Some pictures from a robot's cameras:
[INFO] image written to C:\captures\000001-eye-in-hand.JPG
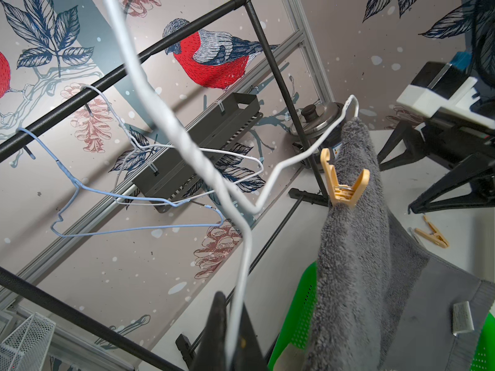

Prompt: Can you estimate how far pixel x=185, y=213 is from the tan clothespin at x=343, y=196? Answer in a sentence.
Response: It's about 60.3 cm.

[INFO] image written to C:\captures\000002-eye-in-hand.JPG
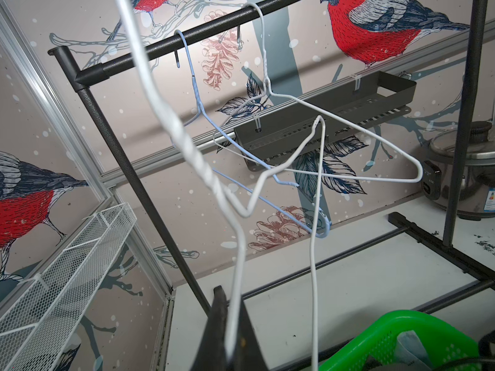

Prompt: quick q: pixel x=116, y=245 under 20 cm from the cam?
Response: no

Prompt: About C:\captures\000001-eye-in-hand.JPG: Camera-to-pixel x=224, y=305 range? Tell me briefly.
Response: About 8.4 cm from the camera.

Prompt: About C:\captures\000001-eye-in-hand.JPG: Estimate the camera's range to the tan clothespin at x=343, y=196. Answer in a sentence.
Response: Its depth is about 17.7 cm.

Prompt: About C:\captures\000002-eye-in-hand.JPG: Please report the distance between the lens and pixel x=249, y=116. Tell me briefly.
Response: 56.6 cm, roughly.

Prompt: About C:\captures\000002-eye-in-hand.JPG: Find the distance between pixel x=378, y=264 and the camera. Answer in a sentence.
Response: That's 59.2 cm.

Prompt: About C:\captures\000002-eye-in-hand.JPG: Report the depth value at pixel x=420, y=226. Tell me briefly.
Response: Around 65.9 cm.

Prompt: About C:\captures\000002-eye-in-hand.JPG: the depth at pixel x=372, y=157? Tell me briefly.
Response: Maybe 73.4 cm.

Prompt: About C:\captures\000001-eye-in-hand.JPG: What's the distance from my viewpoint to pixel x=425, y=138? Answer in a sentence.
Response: The depth is 32.7 cm.

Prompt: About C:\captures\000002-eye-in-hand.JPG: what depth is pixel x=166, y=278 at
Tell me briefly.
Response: 73.9 cm from the camera.

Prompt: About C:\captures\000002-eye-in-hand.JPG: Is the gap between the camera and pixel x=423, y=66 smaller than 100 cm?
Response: yes

